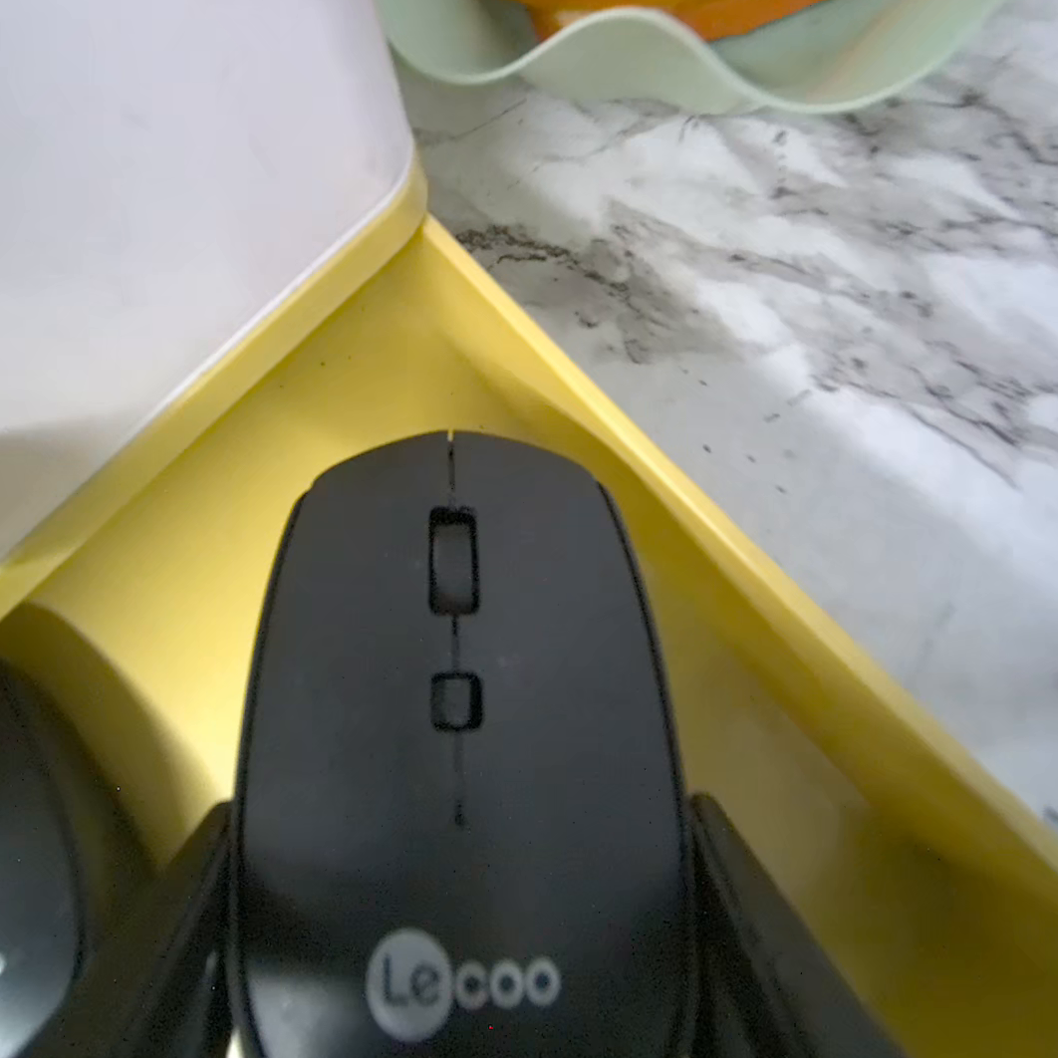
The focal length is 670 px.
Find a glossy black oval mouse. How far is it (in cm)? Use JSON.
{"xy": [461, 939], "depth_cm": 7.2}
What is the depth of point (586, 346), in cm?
17.7
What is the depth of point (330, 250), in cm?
10.4
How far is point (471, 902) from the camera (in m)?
0.074
